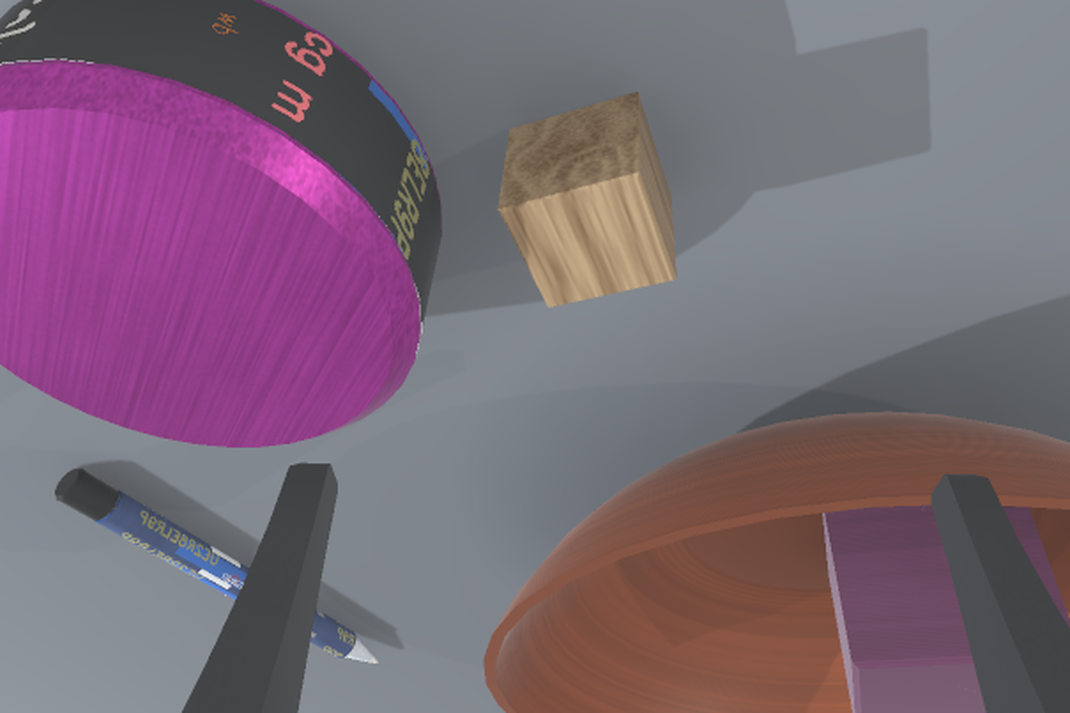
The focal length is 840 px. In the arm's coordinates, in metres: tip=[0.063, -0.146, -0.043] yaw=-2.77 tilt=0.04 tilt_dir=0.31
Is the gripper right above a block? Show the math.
Block: at (909, 620)
Where the gripper would land: (630, 272)
Gap right in the image ≈ 0.068 m
Gap up in the image ≈ -0.082 m
Image right, in the arm's axes = (cos(yaw), sin(yaw)) = (cos(-2.77), sin(-2.77)) = (-0.932, -0.363)
Image up, in the arm's axes = (-sin(yaw), cos(yaw)) = (0.363, -0.932)
Move = gap right × image right + gap up × image up = 0.068 × (-0.932, -0.363) + (-0.082) × (0.363, -0.932) = (-0.093, 0.052) m
Target = tip + move = (0.063, -0.146) + (-0.093, 0.052) = (-0.030, -0.094) m
Distance to move = √((-0.093)² + 0.052²) = 0.107 m
Lined up (within 0.02 m)? 0.107 ≥ 0.02, so no
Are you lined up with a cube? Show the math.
Cube: at (589, 202)
Where the gripper would land: (630, 272)
Gap right in the image ≈ -0.007 m
Gap up in the image ≈ 0.015 m
Image right, in the arm's axes = (cos(yaw), sin(yaw)) = (cos(-2.77), sin(-2.77)) = (-0.932, -0.363)
Image up, in the arm's axes = (-sin(yaw), cos(yaw)) = (0.363, -0.932)
Move = gap right × image right + gap up × image up = -0.007 × (-0.932, -0.363) + 0.015 × (0.363, -0.932) = (0.012, -0.011) m
Target = tip + move = (0.063, -0.146) + (0.012, -0.011) = (0.075, -0.157) m
Distance to move = √(0.012² + (-0.011)²) = 0.016 m
Lined up (within 0.02 m)? 0.016 < 0.02, so yes
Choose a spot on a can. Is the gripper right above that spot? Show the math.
Can: at (172, 211)
Where the gripper would land: (630, 272)
Gap right in the image ≈ -0.067 m
Gap up in the image ≈ 0.020 m
Image right, in the arm's axes = (cos(yaw), sin(yaw)) = (cos(-2.77), sin(-2.77)) = (-0.932, -0.363)
Image up, in the arm's axes = (-sin(yaw), cos(yaw)) = (0.363, -0.932)
Move = gap right × image right + gap up × image up = -0.067 × (-0.932, -0.363) + 0.020 × (0.363, -0.932) = (0.070, 0.006) m
Target = tip + move = (0.063, -0.146) + (0.070, 0.006) = (0.133, -0.140) m
Distance to move = √(0.070² + 0.006²) = 0.070 m
Lined up (within 0.02 m)? 0.070 ≥ 0.02, so no
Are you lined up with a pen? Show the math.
Pen: at (184, 551)
Where the gripper would land: (630, 272)
Gap right in the image ≈ -0.129 m
Gap up in the image ≈ -0.140 m
Image right, in the arm's axes = (cos(yaw), sin(yaw)) = (cos(-2.77), sin(-2.77)) = (-0.932, -0.363)
Image up, in the arm's axes = (-sin(yaw), cos(yaw)) = (0.363, -0.932)
Move = gap right × image right + gap up × image up = -0.129 × (-0.932, -0.363) + (-0.140) × (0.363, -0.932) = (0.069, 0.177) m
Target = tip + move = (0.063, -0.146) + (0.069, 0.177) = (0.132, 0.031) m
Distance to move = √(0.069² + 0.177²) = 0.190 m
Lined up (within 0.02 m)? 0.190 ≥ 0.02, so no
